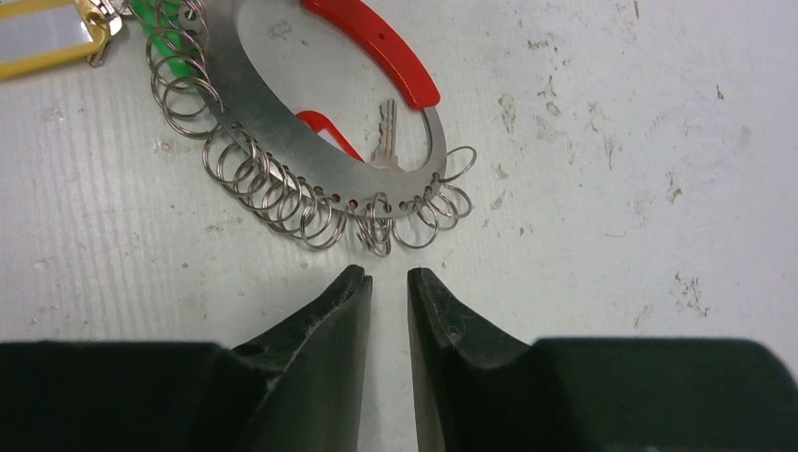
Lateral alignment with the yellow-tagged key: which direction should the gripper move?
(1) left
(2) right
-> (1)
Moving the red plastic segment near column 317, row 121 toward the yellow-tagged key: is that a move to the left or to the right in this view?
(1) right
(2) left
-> (2)
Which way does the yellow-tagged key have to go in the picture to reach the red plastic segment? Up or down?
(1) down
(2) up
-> (1)
